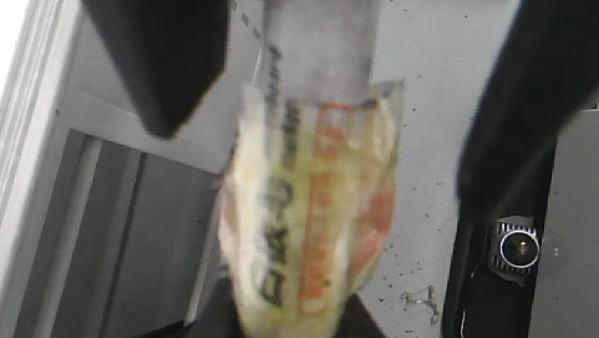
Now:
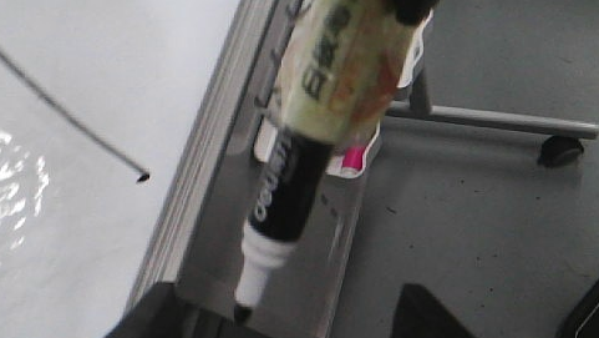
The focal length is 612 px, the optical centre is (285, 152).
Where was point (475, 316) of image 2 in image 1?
hidden
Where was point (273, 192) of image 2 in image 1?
moved
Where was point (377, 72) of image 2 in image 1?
moved
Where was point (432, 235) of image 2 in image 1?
hidden
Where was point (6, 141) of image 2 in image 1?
out of view
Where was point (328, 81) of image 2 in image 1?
moved
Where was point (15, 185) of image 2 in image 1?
out of view
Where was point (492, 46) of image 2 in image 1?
out of view
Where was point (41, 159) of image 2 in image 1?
out of view
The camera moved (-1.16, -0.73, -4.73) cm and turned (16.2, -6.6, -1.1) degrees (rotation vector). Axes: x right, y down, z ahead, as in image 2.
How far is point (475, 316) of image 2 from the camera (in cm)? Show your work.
Match in image 1: hidden, so can't triangulate
Estimated depth ≈ 101.0 cm
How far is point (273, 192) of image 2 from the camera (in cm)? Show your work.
Match in image 1: it moved, so can't triangulate
Estimated depth ≈ 14.7 cm
